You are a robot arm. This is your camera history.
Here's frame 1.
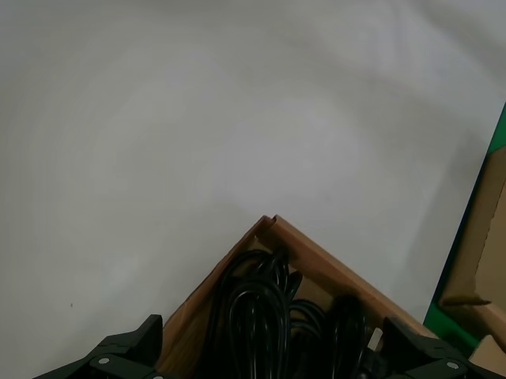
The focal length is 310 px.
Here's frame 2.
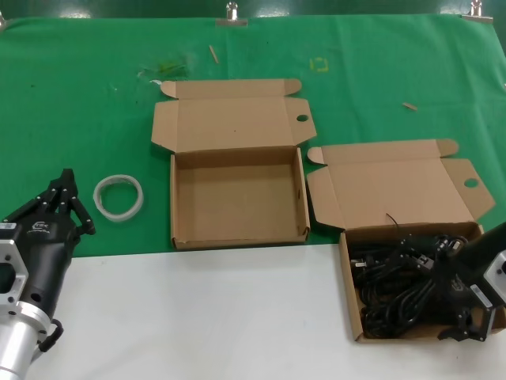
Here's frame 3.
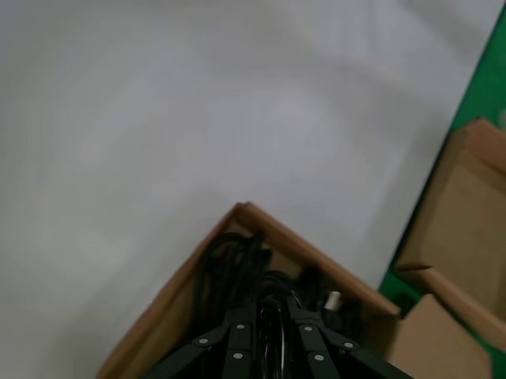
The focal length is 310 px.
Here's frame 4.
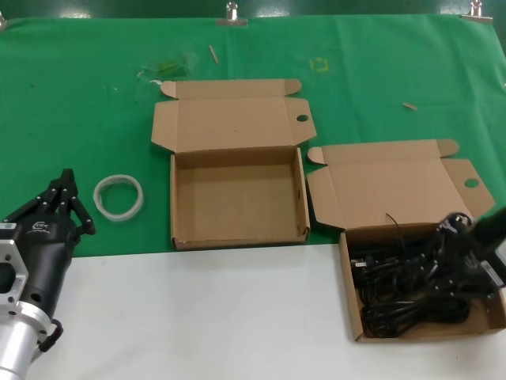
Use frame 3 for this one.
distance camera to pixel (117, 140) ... 335 mm
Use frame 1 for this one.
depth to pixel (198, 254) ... 274 mm
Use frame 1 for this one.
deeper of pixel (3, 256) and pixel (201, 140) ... Pixel (201, 140)
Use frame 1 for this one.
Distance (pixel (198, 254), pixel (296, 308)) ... 96 mm
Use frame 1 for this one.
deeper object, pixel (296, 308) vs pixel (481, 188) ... Pixel (481, 188)
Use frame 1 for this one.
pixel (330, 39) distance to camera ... 430 mm
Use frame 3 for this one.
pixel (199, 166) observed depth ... 347 mm
